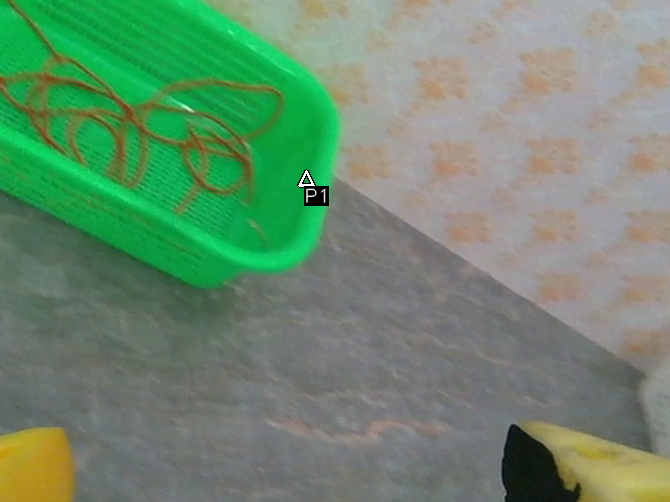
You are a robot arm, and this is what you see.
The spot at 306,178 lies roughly 40.2cm from the fingertips.
